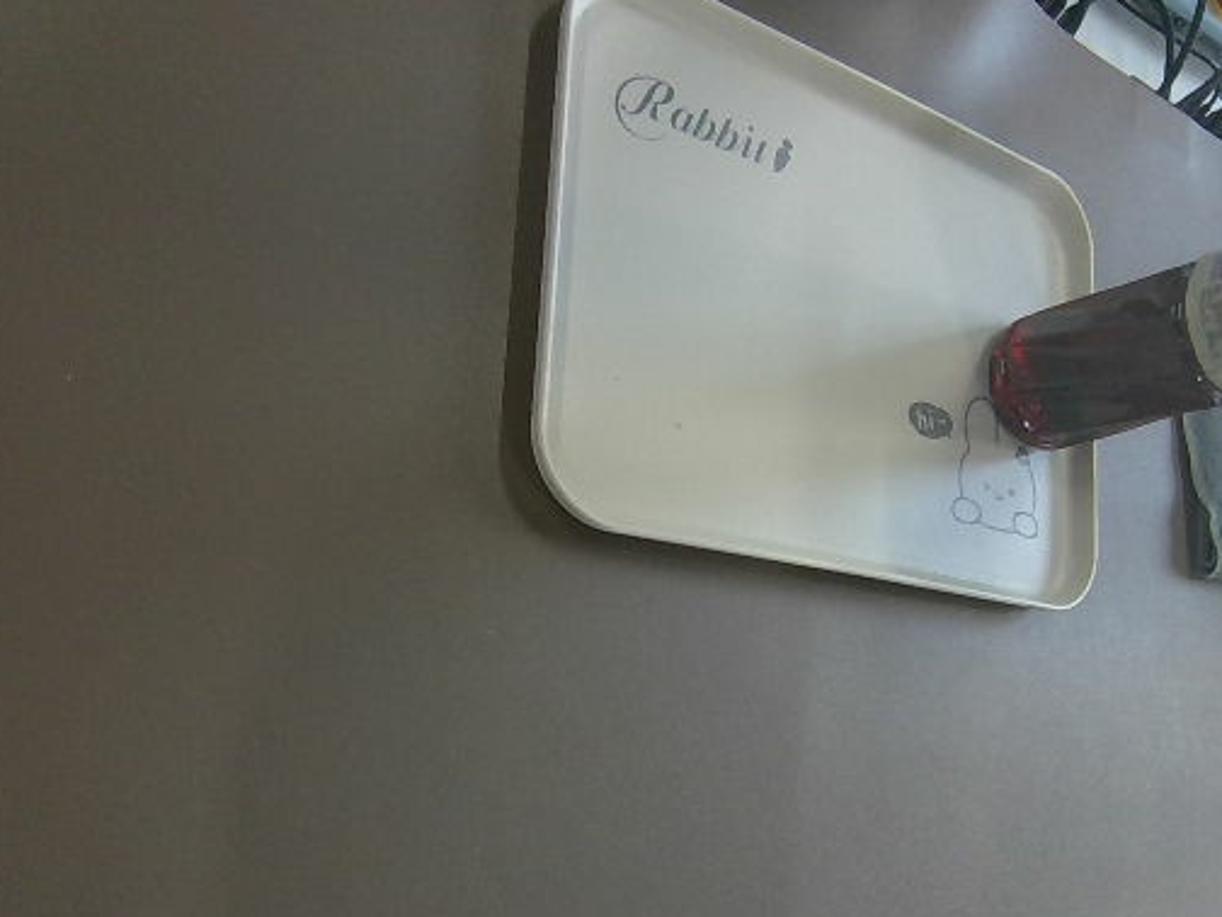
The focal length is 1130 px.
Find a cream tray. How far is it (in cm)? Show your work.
Position in the image: (789, 311)
Edges: (809, 566), (842, 64)
Apparent size = sqrt((842 - 809)^2 + (566 - 64)^2) = 503 px
Actual size: about 22.4 cm
Depth = focal length * actual size / apparent size = 1130 * 22.4 / 503 = 50.3 cm
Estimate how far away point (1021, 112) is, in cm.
57.3
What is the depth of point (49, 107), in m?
0.319
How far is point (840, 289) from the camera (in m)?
0.484
